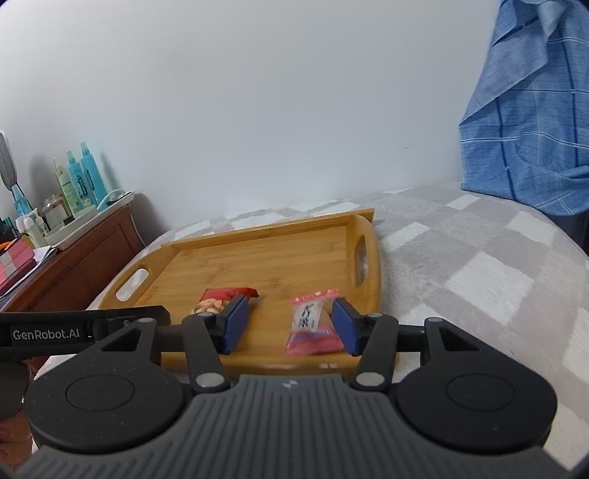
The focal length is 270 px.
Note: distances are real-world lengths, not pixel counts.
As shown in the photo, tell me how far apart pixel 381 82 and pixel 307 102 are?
0.158 m

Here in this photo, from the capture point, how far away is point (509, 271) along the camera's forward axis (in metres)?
0.226

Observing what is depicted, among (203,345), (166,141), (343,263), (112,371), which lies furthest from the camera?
(166,141)

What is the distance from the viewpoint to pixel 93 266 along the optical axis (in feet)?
1.629

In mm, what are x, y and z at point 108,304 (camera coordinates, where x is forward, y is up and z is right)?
(312, -97, -254)

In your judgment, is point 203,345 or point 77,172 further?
point 77,172

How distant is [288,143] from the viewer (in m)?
0.563

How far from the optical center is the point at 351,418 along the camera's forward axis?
0.044 meters

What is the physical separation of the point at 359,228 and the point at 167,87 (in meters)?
0.543

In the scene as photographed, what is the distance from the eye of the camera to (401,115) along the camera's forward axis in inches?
19.37

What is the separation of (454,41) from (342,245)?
49.0 cm

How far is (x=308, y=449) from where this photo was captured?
37mm

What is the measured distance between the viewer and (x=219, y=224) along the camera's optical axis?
0.577 m

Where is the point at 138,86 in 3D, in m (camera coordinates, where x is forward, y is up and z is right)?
(0.534, 0.370, -0.380)

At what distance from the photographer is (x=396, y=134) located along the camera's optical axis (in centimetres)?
51.3

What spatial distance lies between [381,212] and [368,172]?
16.4cm

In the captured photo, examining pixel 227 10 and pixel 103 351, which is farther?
pixel 227 10

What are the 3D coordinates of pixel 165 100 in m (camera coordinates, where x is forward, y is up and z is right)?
(0.549, 0.320, -0.299)

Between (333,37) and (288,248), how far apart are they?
0.421 m

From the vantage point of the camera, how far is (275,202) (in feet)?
2.082

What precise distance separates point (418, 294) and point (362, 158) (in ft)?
1.245

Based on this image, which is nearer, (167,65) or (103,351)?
(103,351)

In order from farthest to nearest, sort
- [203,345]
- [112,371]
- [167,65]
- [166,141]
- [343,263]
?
[166,141], [167,65], [343,263], [203,345], [112,371]
